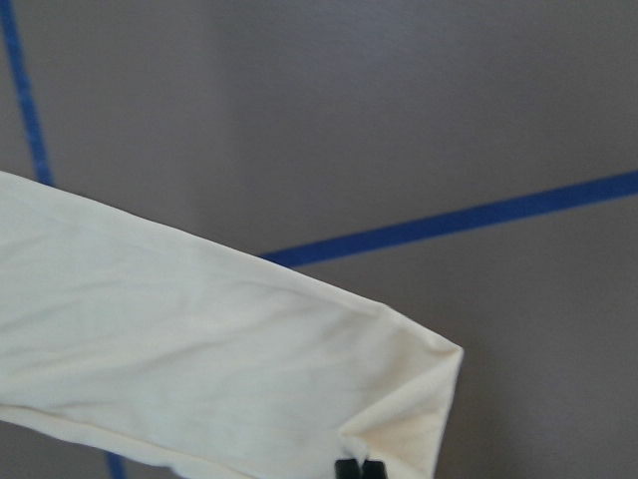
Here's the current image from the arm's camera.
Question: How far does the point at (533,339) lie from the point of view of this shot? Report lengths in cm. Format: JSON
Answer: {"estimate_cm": 21}

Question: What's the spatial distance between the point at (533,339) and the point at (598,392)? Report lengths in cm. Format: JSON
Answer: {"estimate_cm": 4}

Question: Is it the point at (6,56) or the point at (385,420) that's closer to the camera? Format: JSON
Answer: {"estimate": "point at (385,420)"}

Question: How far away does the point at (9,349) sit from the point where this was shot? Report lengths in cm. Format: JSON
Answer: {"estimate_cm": 26}

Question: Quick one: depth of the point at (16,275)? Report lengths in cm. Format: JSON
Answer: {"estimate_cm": 25}

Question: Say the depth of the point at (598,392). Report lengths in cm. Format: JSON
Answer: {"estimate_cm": 20}

